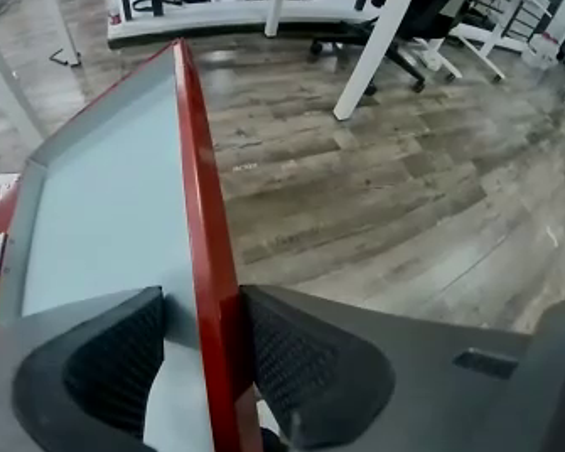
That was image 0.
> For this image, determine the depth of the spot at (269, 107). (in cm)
99 cm
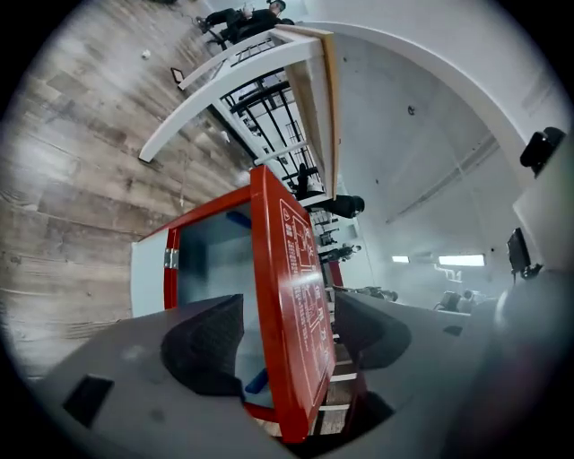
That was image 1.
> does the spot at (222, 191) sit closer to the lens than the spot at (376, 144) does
yes
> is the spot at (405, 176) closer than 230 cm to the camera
no
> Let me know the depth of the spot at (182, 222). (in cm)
22 cm
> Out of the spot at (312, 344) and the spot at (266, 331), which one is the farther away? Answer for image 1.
the spot at (312, 344)
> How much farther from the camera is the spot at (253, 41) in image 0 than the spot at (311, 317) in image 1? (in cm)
100 cm
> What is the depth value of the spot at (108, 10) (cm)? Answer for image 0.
74 cm
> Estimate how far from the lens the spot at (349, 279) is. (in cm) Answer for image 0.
81 cm
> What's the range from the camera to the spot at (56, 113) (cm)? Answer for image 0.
69 cm
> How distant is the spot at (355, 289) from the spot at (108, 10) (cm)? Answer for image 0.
156 cm
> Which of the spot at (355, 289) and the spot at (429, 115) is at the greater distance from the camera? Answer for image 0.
the spot at (429, 115)
